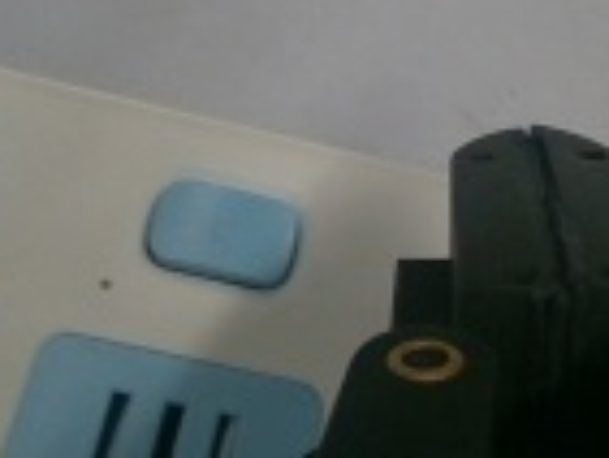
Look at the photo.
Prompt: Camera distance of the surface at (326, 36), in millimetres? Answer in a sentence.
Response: It's 163 mm away.

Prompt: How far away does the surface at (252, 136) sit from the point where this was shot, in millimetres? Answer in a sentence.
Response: That's 127 mm.

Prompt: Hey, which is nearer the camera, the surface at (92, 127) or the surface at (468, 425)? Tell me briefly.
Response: Going with the surface at (468, 425).

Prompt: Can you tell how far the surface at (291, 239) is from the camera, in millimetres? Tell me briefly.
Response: 122 mm or so.

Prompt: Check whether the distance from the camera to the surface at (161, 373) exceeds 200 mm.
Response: No.

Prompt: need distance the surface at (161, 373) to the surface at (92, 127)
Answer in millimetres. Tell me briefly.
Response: About 33 mm.

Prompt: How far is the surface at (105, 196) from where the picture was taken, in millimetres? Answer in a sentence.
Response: That's 123 mm.

